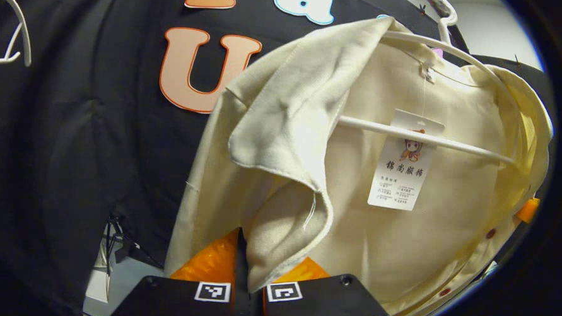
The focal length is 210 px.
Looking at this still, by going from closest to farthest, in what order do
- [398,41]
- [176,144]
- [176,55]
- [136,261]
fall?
[398,41] → [176,55] → [176,144] → [136,261]

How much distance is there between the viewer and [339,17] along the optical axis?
1.877 ft

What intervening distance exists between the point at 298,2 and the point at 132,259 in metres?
1.683

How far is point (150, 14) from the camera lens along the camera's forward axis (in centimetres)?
44.2

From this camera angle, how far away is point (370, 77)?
0.136m

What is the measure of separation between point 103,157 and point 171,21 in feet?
1.993

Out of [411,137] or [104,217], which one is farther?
[104,217]

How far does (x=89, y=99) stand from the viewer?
0.398m

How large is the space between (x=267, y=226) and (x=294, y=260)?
28mm

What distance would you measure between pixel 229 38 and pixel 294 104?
0.594 meters

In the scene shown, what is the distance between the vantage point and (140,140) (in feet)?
2.000

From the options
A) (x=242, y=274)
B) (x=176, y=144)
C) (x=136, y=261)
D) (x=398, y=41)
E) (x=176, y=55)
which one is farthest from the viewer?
(x=136, y=261)

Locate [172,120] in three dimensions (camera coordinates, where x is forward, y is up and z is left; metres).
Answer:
(0.601, 0.141, 0.366)

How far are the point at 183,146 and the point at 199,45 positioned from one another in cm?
39.7

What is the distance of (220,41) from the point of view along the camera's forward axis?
1.700 feet

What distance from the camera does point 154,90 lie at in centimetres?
54.8

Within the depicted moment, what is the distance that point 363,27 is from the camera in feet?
0.347

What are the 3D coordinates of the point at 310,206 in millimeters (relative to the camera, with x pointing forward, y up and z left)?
(98, -28, -15)

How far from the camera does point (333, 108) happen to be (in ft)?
0.335

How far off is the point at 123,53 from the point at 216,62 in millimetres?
352

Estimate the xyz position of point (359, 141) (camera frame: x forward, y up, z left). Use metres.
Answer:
(0.145, 0.013, -0.060)

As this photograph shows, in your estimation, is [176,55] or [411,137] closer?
[411,137]

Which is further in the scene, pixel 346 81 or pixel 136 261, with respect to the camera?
pixel 136 261
